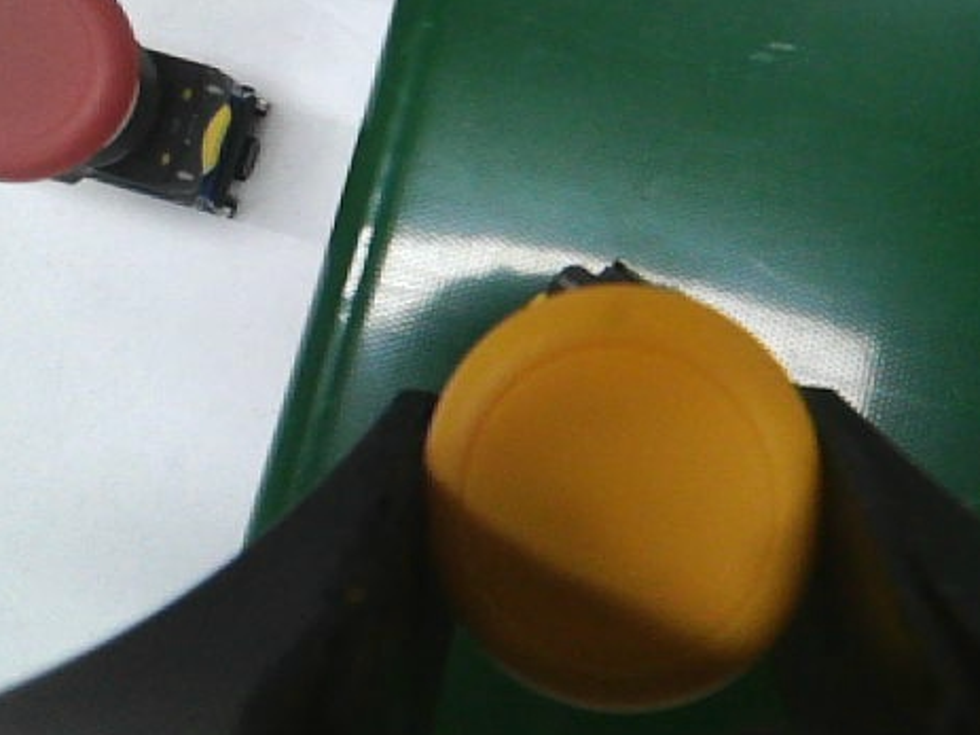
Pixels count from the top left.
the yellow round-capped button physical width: 38 millimeters
